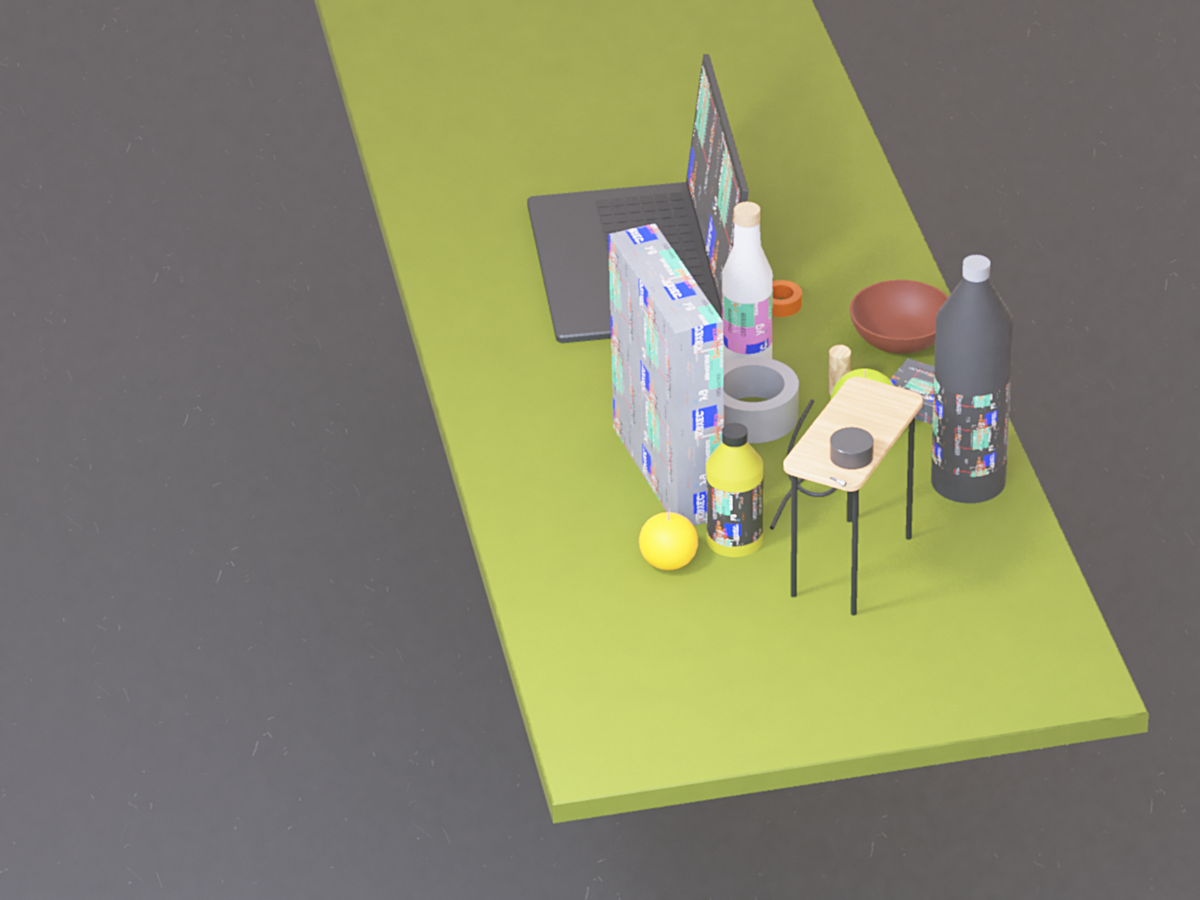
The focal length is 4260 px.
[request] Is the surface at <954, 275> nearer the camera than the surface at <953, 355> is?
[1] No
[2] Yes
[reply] [1] No
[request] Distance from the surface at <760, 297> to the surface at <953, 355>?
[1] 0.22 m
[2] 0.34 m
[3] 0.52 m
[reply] [2] 0.34 m
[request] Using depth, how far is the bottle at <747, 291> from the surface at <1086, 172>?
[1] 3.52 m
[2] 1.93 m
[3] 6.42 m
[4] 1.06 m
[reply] [2] 1.93 m
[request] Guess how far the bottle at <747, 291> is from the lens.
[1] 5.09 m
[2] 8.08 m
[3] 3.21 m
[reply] [1] 5.09 m
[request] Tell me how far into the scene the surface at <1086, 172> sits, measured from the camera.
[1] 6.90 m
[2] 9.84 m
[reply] [1] 6.90 m
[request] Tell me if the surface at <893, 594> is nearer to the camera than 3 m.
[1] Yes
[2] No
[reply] [2] No
